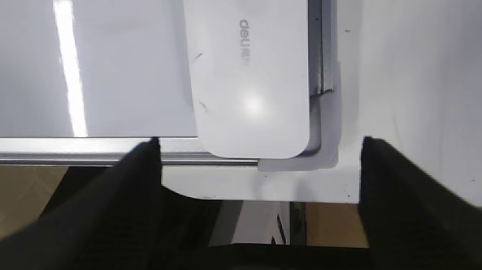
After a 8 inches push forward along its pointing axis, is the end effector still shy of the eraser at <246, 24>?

nope

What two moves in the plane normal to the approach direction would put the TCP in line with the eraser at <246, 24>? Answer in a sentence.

Depth aside, aligning with the eraser at <246, 24> needs a move of 0.1 inches to the left and 0.8 inches up.

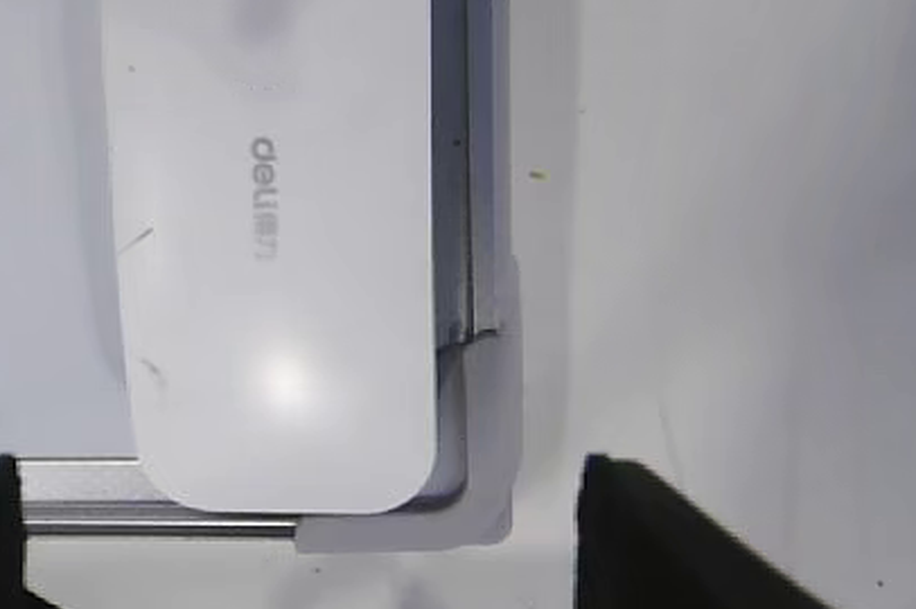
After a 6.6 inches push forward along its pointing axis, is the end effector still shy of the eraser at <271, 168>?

nope

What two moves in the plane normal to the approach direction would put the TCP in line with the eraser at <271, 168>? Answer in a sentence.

Depth aside, aligning with the eraser at <271, 168> needs a move of 0.1 inches to the left and 0.5 inches up.

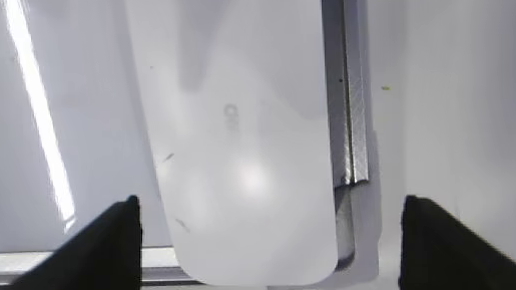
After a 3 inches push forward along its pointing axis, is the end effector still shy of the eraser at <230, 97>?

nope

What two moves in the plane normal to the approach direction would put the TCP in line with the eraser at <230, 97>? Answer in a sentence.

Depth aside, aligning with the eraser at <230, 97> needs a move of 0.4 inches to the left and 0.7 inches up.

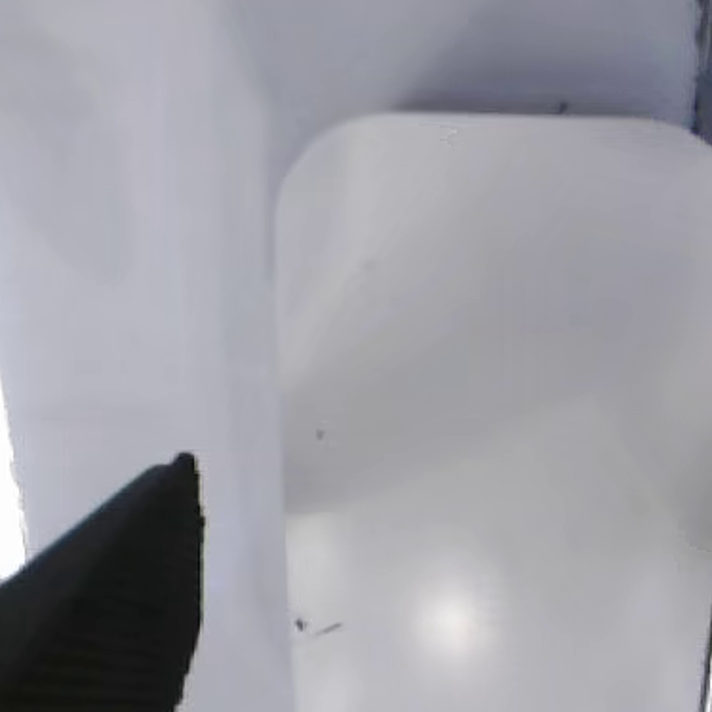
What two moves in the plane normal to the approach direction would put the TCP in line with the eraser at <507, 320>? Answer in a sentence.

Depth aside, aligning with the eraser at <507, 320> needs a move of 0.2 inches to the right and 1.0 inches up.

